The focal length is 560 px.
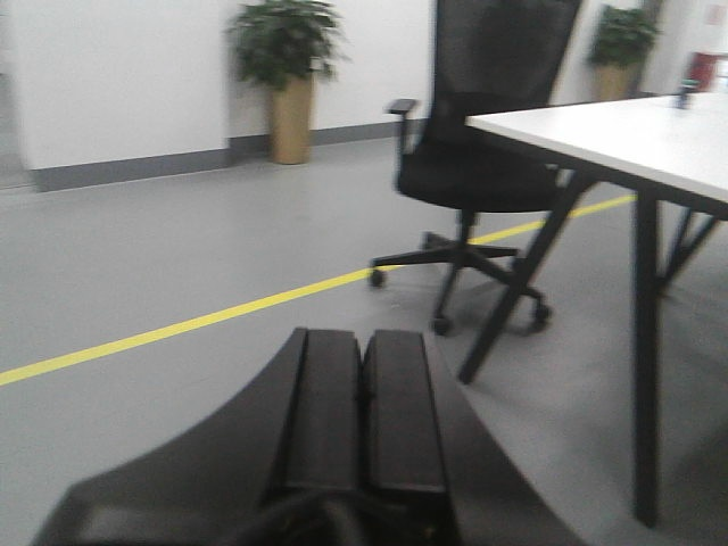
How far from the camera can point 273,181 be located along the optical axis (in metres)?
3.257

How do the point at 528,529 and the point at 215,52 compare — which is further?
the point at 215,52

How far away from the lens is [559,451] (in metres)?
1.343

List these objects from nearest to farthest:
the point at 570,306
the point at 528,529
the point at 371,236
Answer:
the point at 528,529
the point at 570,306
the point at 371,236

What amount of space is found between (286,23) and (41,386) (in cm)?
230.2

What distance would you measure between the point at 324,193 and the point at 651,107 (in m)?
1.767

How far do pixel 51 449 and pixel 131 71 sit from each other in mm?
2136

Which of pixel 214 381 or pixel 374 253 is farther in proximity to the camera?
pixel 374 253

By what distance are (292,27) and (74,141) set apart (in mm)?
1292

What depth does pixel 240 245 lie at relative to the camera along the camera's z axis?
238.9 centimetres

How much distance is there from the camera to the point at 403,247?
7.904ft

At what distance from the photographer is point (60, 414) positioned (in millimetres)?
1398

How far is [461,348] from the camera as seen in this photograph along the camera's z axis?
1630 millimetres

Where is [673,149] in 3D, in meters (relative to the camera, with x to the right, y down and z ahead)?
(0.623, -0.186, 1.100)

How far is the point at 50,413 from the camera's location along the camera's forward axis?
55.19 inches

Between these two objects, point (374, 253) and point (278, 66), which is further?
point (278, 66)

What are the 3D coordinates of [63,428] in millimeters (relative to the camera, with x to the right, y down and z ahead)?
(-689, 437, 1356)

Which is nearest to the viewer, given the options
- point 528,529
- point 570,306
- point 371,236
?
point 528,529

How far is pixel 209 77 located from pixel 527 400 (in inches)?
96.76

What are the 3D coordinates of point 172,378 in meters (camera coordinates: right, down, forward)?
(-0.487, 0.361, 1.539)

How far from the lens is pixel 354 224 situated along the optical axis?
8.673ft

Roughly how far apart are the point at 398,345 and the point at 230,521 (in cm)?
5.5

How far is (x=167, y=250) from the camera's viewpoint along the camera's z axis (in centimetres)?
232.5
